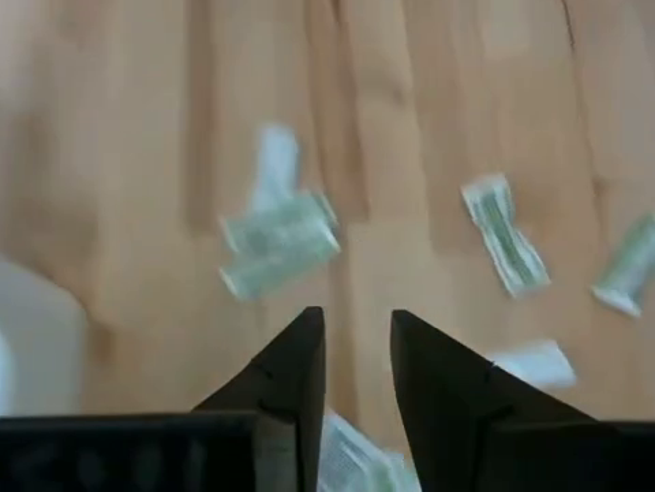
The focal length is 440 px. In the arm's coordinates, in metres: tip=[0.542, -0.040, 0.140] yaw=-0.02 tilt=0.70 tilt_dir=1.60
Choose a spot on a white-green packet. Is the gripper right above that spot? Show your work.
White-green packet: at (654, 239)
Going straight down, the gripper lands at: (352, 368)
Gap right in the picture ≈ 0.155 m
Gap up in the picture ≈ 0.061 m
Picture right, in the arm's axes = (cos(yaw), sin(yaw)) = (cos(-0.02), sin(-0.02)) = (1.000, -0.020)
Picture up, in the arm's axes = (-sin(yaw), cos(yaw)) = (0.020, 1.000)
Move = gap right × picture right + gap up × picture up = 0.155 × (1.000, -0.020) + 0.061 × (0.020, 1.000) = (0.156, 0.058) m
Goal = tip + move = (0.542, -0.040) + (0.156, 0.058) = (0.698, 0.018) m
Distance to move = √(0.156² + 0.058²) = 0.166 m
Lined up (within 0.02 m)? 0.166 ≥ 0.02, so no
